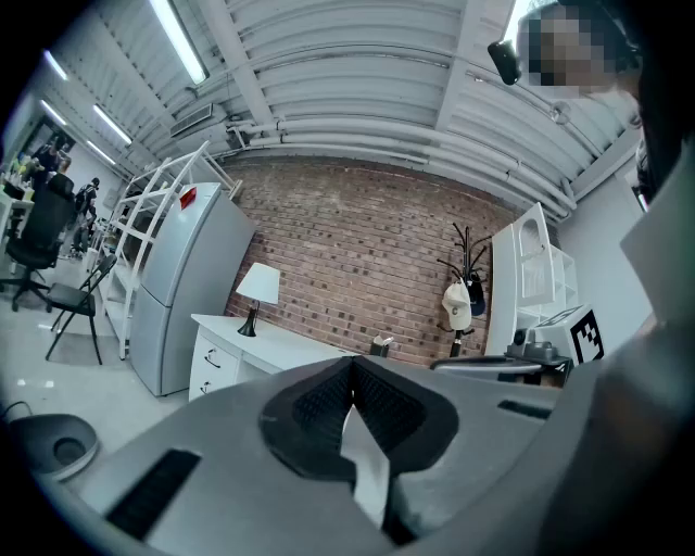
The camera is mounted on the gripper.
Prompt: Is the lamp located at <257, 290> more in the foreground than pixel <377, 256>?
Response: yep

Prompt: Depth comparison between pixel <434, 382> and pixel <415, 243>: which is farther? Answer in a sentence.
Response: That's pixel <415, 243>.

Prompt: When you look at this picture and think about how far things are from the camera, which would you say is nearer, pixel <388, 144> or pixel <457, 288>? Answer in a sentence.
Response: That would be pixel <457, 288>.

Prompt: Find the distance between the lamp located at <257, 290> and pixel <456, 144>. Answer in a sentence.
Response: My estimate is 1.823 m.

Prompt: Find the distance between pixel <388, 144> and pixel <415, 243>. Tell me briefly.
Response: Roughly 0.967 m in a straight line.

